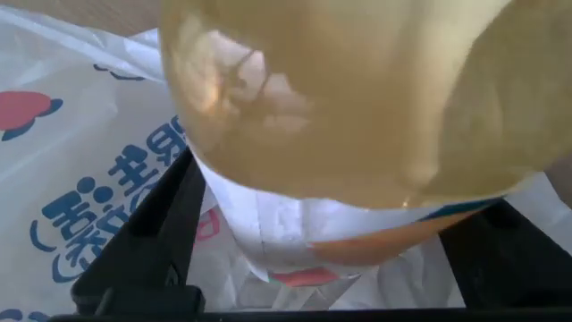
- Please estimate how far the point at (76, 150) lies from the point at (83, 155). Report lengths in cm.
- Approximately 0.4 cm
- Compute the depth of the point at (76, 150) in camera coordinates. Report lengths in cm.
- Approximately 14.5 cm
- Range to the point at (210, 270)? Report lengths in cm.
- Approximately 13.6 cm
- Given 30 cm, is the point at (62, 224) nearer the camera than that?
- Yep
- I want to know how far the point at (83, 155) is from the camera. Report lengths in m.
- Approximately 0.147 m
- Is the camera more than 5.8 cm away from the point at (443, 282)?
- Yep
